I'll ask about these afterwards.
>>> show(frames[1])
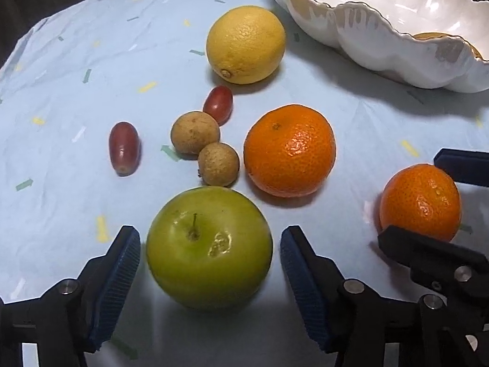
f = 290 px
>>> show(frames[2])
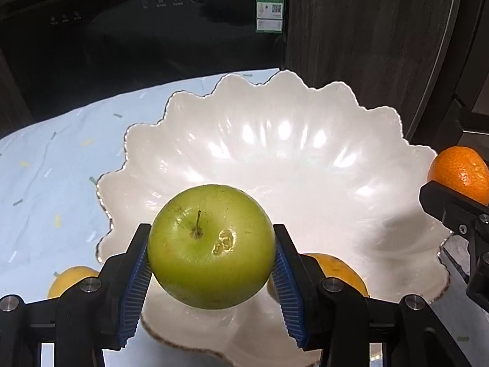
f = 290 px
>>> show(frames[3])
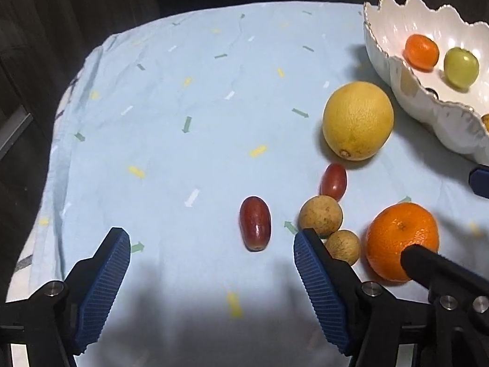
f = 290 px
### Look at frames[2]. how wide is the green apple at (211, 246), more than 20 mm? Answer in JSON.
{"value": true}

